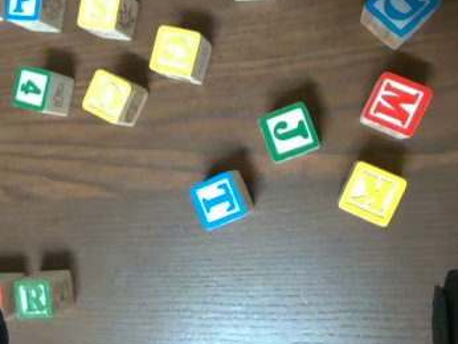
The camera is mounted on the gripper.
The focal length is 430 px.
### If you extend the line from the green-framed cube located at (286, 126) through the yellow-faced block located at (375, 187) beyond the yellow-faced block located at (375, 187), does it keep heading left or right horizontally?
right

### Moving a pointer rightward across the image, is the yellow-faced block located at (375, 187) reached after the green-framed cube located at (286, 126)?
yes

